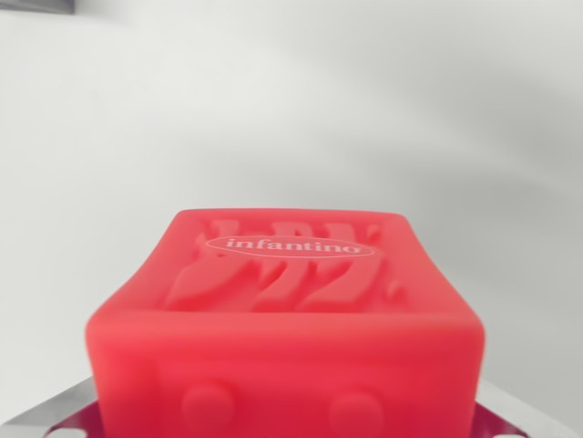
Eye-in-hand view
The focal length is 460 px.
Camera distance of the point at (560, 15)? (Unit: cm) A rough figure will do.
Somewhere near 23 cm.
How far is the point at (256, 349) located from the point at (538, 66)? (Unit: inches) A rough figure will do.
That's roughly 9 in.
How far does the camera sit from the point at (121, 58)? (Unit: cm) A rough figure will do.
The camera is 24 cm from the point at (121, 58).
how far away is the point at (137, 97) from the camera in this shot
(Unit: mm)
Looks like 245 mm.
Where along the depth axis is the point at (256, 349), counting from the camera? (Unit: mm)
Approximately 70 mm.
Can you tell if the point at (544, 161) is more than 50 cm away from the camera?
No
